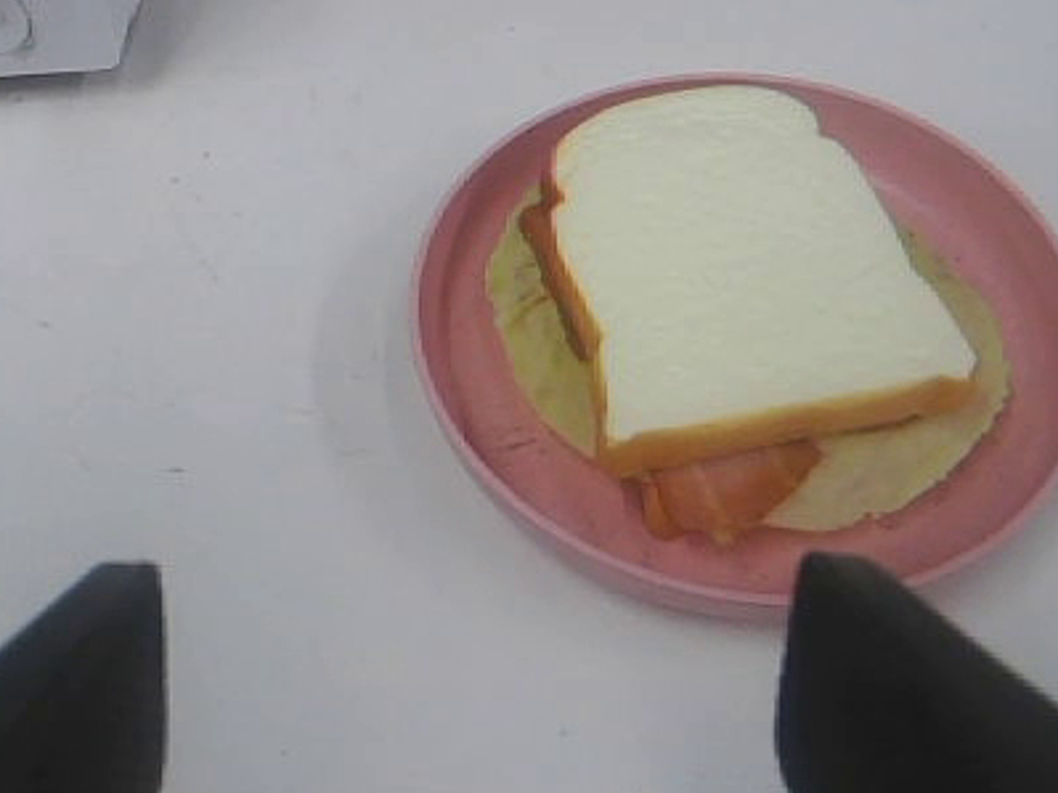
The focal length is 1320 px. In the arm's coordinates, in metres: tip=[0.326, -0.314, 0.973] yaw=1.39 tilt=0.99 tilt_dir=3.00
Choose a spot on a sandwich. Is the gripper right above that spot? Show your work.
Sandwich: at (751, 282)
Where the gripper would land: below the picture
Error right in the picture ≈ 0.078 m
Error up in the picture ≈ 0.189 m
Picture right, in the arm's axes = (cos(yaw), sin(yaw)) = (cos(1.39), sin(1.39)) = (0.180, 0.984)
Picture up, in the arm's axes = (-sin(yaw), cos(yaw)) = (-0.984, 0.180)
Move = error right × picture right + error up × picture up = 0.078 × (0.180, 0.984) + 0.189 × (-0.984, 0.180) = (-0.172, 0.111) m
Target = tip + move = (0.326, -0.314) + (-0.172, 0.111) = (0.154, -0.203) m
Distance to move = √((-0.172)² + 0.111²) = 0.205 m
Lined up (within 0.02 m)? 0.205 ≥ 0.02, so no
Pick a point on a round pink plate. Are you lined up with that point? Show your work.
Round pink plate: at (486, 401)
Where the gripper would land: below the picture
Error right in the picture ≈ -0.001 m
Error up in the picture ≈ 0.176 m
Picture right, in the arm's axes = (cos(yaw), sin(yaw)) = (cos(1.39), sin(1.39)) = (0.180, 0.984)
Picture up, in the arm's axes = (-sin(yaw), cos(yaw)) = (-0.984, 0.180)
Move = error right × picture right + error up × picture up = -0.001 × (0.180, 0.984) + 0.176 × (-0.984, 0.180) = (-0.173, 0.031) m
Target = tip + move = (0.326, -0.314) + (-0.173, 0.031) = (0.153, -0.283) m
Distance to move = √((-0.173)² + 0.031²) = 0.176 m
Lined up (within 0.02 m)? 0.176 ≥ 0.02, so no
